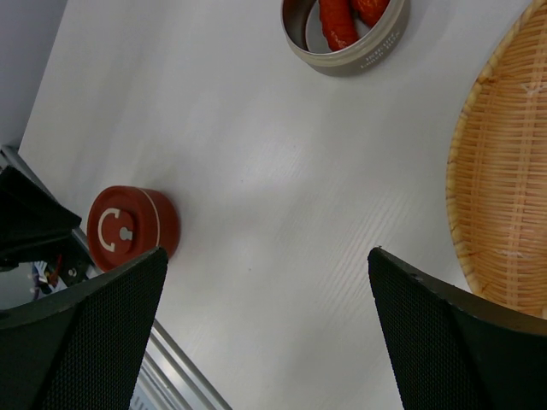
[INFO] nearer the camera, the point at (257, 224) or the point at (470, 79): the point at (470, 79)
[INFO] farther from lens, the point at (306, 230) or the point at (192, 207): the point at (192, 207)
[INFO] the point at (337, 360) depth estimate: 33.9 cm
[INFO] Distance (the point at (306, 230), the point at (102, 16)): 51.5 cm
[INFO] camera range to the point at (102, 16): 55.9 cm
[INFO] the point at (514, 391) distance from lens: 6.2 cm
